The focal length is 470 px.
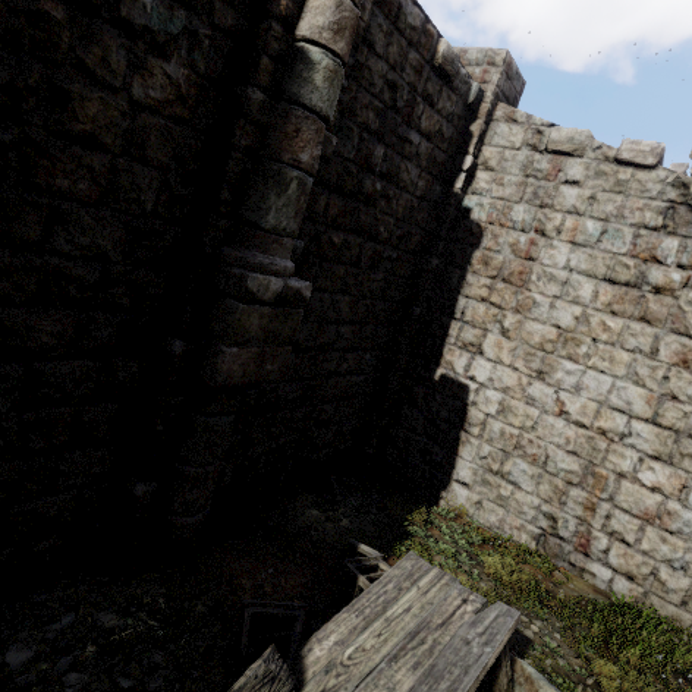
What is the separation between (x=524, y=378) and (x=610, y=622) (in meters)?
3.64

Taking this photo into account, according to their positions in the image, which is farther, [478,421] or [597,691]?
[478,421]

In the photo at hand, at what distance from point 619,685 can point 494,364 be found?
470 cm

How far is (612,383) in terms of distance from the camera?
7253 mm

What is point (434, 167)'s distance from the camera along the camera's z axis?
8174 mm

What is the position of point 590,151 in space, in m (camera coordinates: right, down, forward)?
(4.15, -3.31, 7.52)

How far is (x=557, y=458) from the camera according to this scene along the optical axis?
7.72 metres

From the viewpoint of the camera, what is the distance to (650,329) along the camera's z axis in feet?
22.8

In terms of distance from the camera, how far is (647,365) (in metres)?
6.98

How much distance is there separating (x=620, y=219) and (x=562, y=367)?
2.60 meters

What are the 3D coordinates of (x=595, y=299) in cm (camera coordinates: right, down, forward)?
(413, -77, 741)

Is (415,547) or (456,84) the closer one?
(415,547)

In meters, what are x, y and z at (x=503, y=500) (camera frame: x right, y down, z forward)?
(2.81, 2.72, 8.26)

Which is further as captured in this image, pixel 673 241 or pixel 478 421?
pixel 478 421

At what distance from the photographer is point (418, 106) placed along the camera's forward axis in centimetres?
721

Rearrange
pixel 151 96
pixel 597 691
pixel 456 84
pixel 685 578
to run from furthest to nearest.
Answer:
pixel 456 84 → pixel 685 578 → pixel 597 691 → pixel 151 96

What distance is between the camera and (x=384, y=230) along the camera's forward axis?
25.3 ft

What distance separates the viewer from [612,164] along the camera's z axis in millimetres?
7323

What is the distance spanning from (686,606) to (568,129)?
7.70 metres

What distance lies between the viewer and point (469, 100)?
8.17 meters

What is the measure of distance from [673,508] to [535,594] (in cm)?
247

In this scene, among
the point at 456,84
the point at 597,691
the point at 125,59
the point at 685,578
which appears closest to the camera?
the point at 125,59

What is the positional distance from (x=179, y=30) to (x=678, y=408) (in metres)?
7.92
